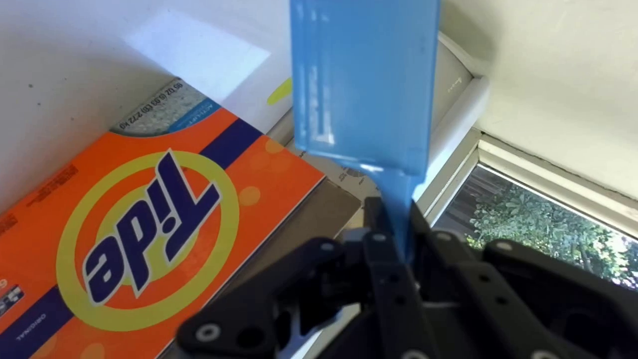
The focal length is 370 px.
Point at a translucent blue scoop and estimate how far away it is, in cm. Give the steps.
Position in the image: (364, 85)
Edge pixels: (294, 131), (430, 131)
Size in the image = 430 − 294 = 136 px
Actual size ≈ 5.5 cm
Distance = focal length × actual size ÷ size in the image = 370 × 5.5 ÷ 136 = 15.0 cm
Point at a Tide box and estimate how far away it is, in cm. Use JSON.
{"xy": [150, 239], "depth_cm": 25.5}
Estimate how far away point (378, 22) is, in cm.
13.4
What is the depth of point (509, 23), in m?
0.581
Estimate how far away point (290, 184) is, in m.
0.258
